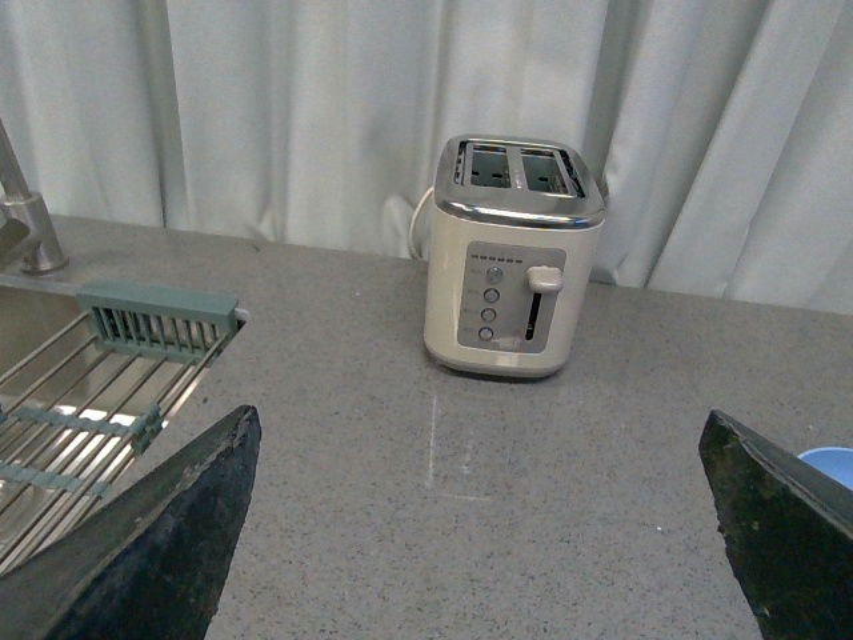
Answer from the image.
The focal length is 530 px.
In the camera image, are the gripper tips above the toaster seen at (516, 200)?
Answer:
no
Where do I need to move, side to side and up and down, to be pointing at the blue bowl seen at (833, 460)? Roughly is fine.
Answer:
305 mm right, 226 mm down
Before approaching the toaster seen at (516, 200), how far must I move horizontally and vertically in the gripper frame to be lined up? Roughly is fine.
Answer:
67 mm right, 65 mm down
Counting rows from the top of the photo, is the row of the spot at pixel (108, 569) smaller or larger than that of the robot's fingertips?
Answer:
larger
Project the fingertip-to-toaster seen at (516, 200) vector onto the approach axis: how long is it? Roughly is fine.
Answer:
364 mm
